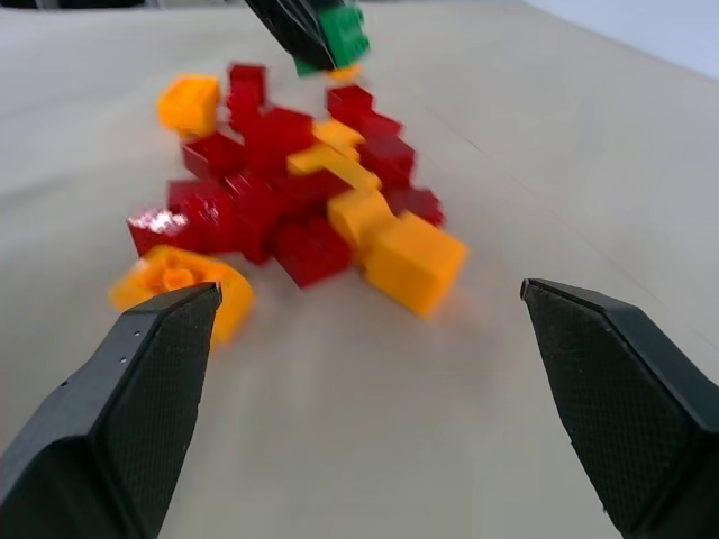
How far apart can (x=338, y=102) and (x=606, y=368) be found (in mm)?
303

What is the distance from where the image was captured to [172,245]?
0.724 ft

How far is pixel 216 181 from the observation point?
0.284m

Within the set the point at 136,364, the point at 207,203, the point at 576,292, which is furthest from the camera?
the point at 207,203

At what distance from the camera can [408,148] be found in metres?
0.306

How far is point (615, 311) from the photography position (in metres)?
0.075

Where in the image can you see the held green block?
[339, 38]

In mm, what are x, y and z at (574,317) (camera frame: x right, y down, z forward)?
(41, 9, 81)

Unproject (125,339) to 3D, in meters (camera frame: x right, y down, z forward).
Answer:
(-0.035, 0.011, 0.069)

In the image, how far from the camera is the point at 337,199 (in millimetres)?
249

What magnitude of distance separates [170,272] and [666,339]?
18.9 centimetres

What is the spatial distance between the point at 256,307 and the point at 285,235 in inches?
1.62

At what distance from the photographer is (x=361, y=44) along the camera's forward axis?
0.232m

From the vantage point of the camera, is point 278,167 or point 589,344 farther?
point 278,167

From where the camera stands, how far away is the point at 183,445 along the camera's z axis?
0.078 metres

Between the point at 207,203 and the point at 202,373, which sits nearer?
the point at 202,373

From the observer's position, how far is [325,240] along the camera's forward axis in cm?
23.7
